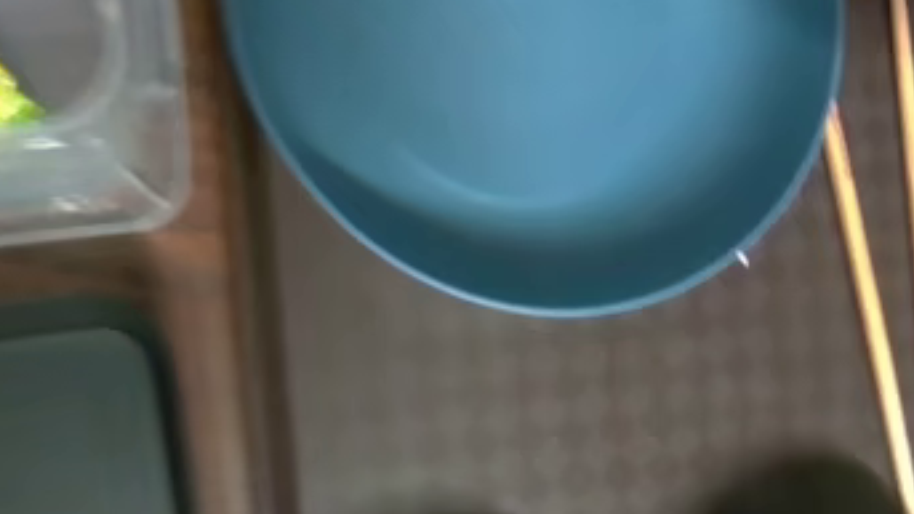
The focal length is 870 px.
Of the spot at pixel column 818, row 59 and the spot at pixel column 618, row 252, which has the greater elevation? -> The spot at pixel column 818, row 59
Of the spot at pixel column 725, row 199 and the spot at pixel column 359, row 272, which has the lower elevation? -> The spot at pixel column 359, row 272
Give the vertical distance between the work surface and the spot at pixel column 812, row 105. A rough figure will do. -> Approx. 0.05 m
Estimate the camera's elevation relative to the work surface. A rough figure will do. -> Approx. 0.30 m
